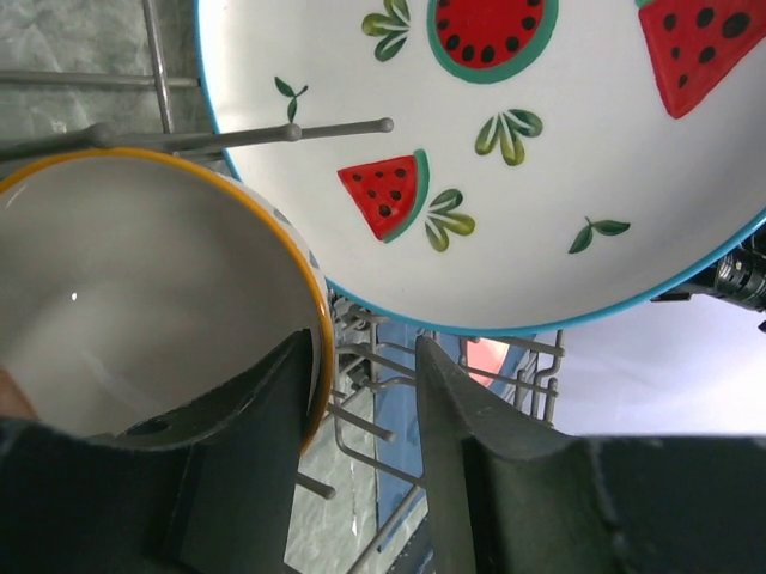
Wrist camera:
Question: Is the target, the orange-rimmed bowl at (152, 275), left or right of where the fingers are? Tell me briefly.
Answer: With the gripper as reference, the orange-rimmed bowl at (152, 275) sits to the left.

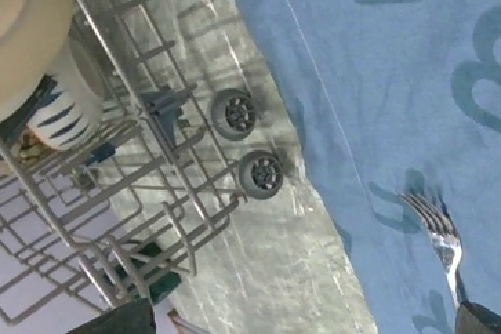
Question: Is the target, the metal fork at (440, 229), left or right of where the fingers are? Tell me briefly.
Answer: With the gripper as reference, the metal fork at (440, 229) sits to the right.

